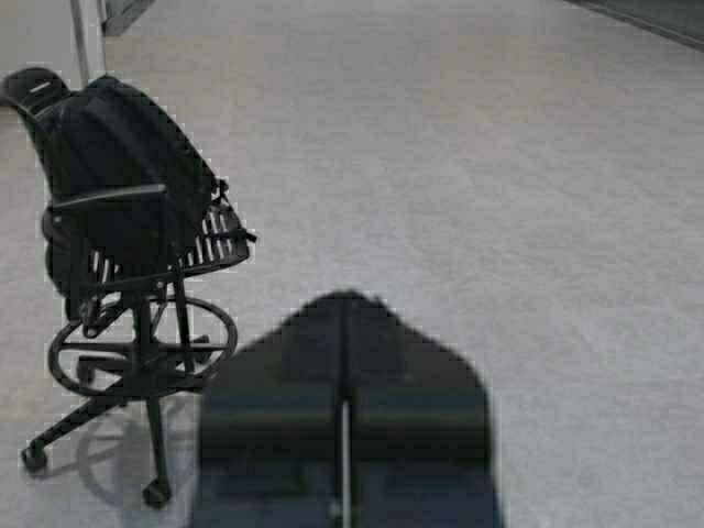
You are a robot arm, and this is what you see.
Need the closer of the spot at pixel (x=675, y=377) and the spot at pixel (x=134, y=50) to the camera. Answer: spot at pixel (x=675, y=377)
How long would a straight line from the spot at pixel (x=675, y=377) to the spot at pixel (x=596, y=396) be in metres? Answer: 0.28
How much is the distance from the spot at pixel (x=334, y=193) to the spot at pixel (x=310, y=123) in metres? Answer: 1.05
